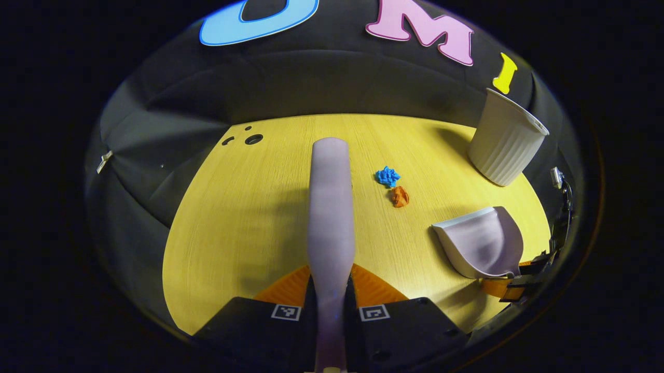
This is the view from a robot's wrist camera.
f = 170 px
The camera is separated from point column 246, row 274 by 7.5 in.
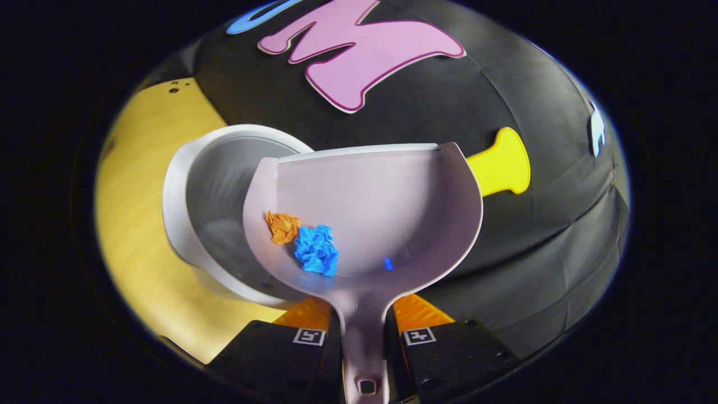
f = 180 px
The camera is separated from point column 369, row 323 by 3.5 in.
